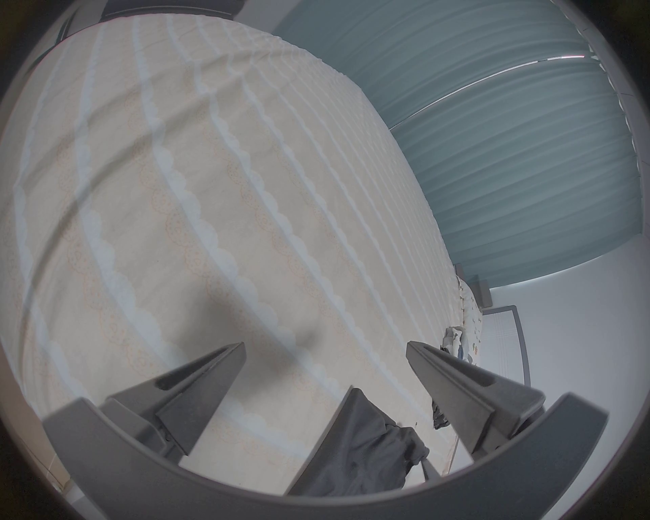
The depth of the spot at pixel (339, 193) is 27 centimetres.
Out of the spot at pixel (279, 178) and the spot at pixel (436, 315), closest to the camera is the spot at pixel (279, 178).
Relative to the camera, the spot at pixel (184, 257) sits at a depth of 11 centimetres.
The distance between the camera and the spot at pixel (485, 278) comes out to 134 centimetres.
The depth of the spot at pixel (314, 144) exceeds that of the spot at pixel (307, 414) by 12 centimetres.
The estimated distance from the spot at pixel (307, 414) to the spot at pixel (279, 178) is 26 centimetres.
